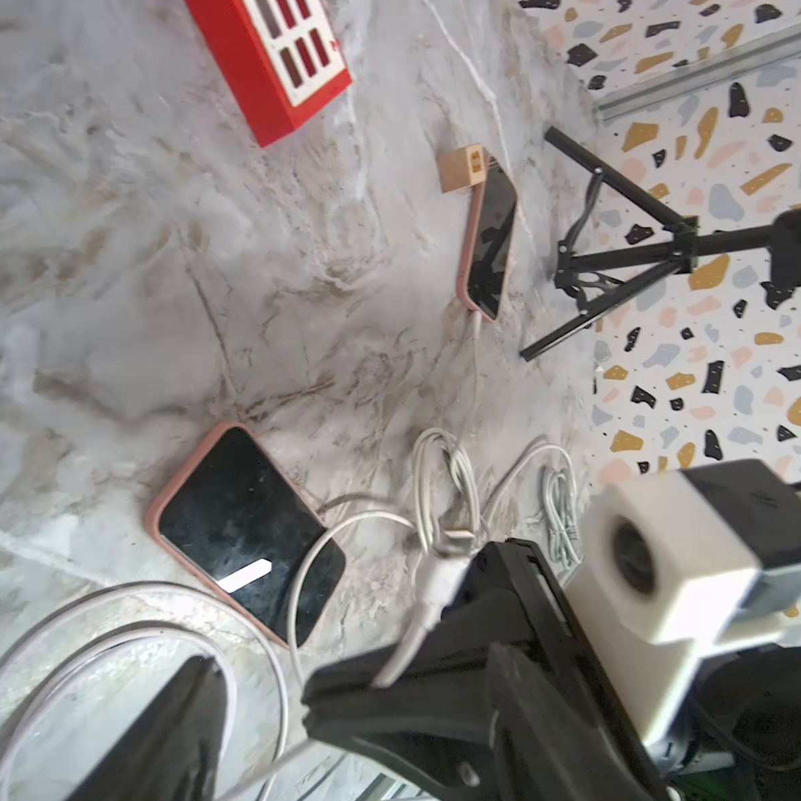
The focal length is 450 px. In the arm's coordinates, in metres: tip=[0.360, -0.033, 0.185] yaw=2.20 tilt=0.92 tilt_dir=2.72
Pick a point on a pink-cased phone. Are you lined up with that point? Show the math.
Pink-cased phone: pixel (217, 432)
Where the gripper would land, going straight down: (77, 520)
Offset right in the image: about 0.066 m
Offset up in the image: about 0.033 m
Image right, in the arm's axes = (cos(yaw), sin(yaw)) = (cos(2.20), sin(2.20)) = (-0.589, 0.808)
Image up, in the arm's axes = (-sin(yaw), cos(yaw)) = (-0.808, -0.589)
Move = offset right * image right + offset up * image up = 0.066 * (-0.589, 0.808) + 0.033 * (-0.808, -0.589) = (-0.066, 0.034) m
Target = tip + move = (0.360, -0.033) + (-0.066, 0.034) = (0.294, 0.001) m
Distance to move = sqrt((-0.066)^2 + 0.034^2) = 0.074 m
Lined up (within 0.02 m)? 0.074 >= 0.02, so no
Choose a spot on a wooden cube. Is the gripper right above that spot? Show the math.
Wooden cube: pixel (461, 165)
Where the gripper would land, going straight down: (77, 520)
Offset right in the image: about 0.296 m
Offset up in the image: about 0.236 m
Image right, in the arm's axes = (cos(yaw), sin(yaw)) = (cos(2.20), sin(2.20)) = (-0.589, 0.808)
Image up, in the arm's axes = (-sin(yaw), cos(yaw)) = (-0.808, -0.589)
Move = offset right * image right + offset up * image up = 0.296 * (-0.589, 0.808) + 0.236 * (-0.808, -0.589) = (-0.365, 0.100) m
Target = tip + move = (0.360, -0.033) + (-0.365, 0.100) = (-0.005, 0.067) m
Distance to move = sqrt((-0.365)^2 + 0.100^2) = 0.378 m
Lined up (within 0.02 m)? 0.378 >= 0.02, so no
